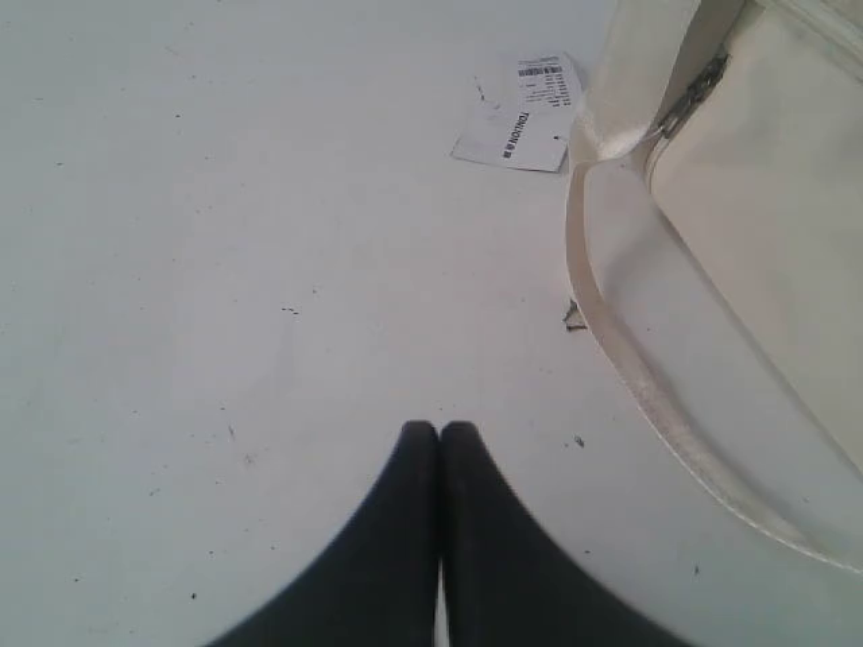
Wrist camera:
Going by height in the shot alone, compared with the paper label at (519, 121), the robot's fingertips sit lower.
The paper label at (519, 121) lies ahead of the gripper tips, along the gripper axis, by 329mm.
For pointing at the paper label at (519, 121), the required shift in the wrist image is up.
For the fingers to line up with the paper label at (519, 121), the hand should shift 55mm right.
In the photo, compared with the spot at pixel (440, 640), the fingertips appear higher.
